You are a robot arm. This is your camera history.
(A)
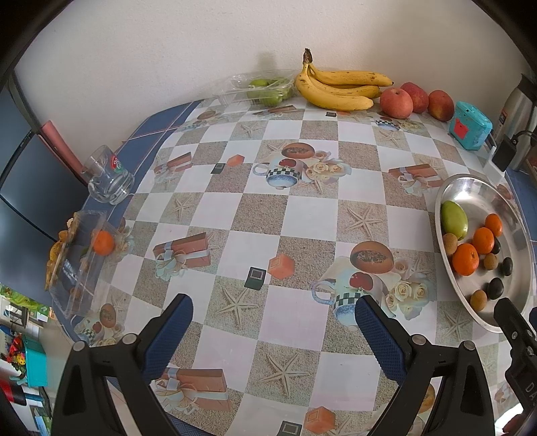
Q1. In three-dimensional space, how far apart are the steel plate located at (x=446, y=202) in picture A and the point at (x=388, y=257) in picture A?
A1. I get 11.9 centimetres.

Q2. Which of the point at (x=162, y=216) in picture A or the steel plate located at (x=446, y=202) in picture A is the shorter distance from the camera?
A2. The steel plate located at (x=446, y=202) in picture A is in front.

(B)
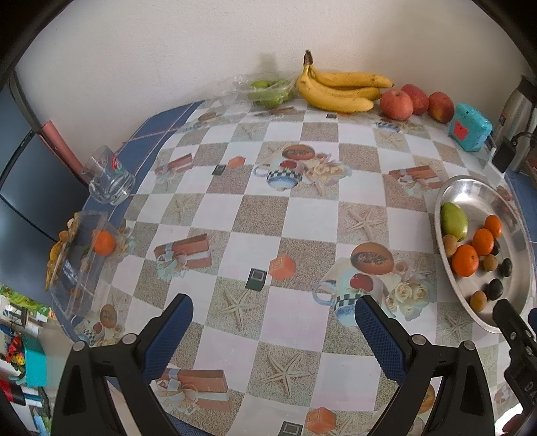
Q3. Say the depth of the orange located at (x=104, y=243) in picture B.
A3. 26.9 centimetres or so.

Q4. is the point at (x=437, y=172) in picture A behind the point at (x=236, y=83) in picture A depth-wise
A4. no

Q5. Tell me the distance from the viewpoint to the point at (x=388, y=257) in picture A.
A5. The camera is 20.9 centimetres from the point at (x=388, y=257) in picture A.

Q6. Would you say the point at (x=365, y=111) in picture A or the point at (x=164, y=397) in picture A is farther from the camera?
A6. It's the point at (x=365, y=111) in picture A.

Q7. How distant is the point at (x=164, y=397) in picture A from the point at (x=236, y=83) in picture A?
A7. Somewhere around 65.5 centimetres.

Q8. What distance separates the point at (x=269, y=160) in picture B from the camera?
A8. Its depth is about 31.5 centimetres.

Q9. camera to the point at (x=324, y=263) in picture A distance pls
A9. Somewhere near 22.1 centimetres.

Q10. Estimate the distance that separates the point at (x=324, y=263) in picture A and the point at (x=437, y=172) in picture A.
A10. That's roughly 25.4 centimetres.

